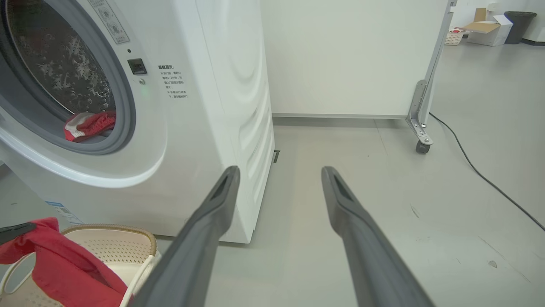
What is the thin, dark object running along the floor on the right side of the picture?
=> A black cable
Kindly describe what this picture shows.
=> A gripper's two fingers extend over a pale floor beside a white front-loading appliance, with red fabric hanging over a light-coloured basket at the lower left.
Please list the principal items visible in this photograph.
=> Washing machine, basket, red cloth, white board, cable, boxes, gripper fingers
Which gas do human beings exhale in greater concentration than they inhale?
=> Human beings exhale a greater concentration of carbon dioxide than they inhale.
Relative to the camera, is the point at (146, 23) nearer than the point at (282, 81)?
=> yes
